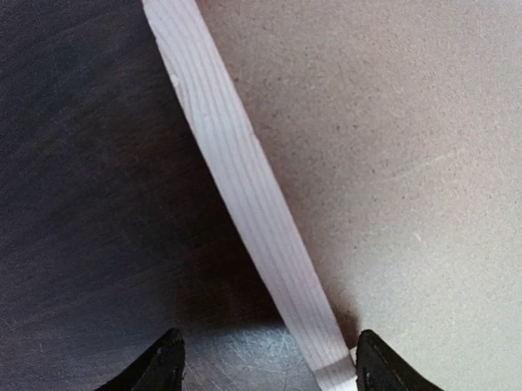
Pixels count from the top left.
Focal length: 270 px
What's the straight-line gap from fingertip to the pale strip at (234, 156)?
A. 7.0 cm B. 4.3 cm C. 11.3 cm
A
